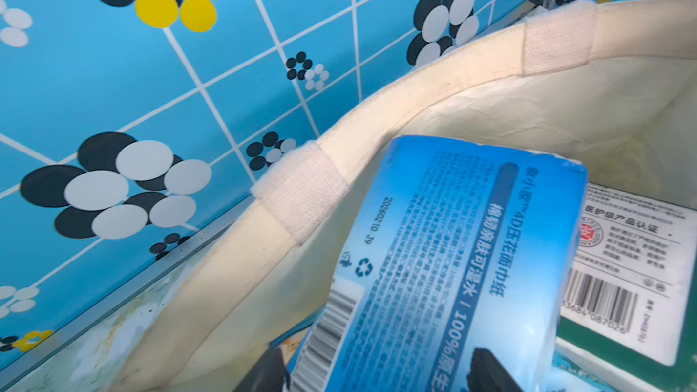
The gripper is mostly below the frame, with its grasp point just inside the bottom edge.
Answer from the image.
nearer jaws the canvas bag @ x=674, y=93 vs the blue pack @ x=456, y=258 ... The blue pack
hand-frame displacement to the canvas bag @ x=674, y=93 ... Right by 0.177 m, up by 0.044 m and forward by 0.129 m
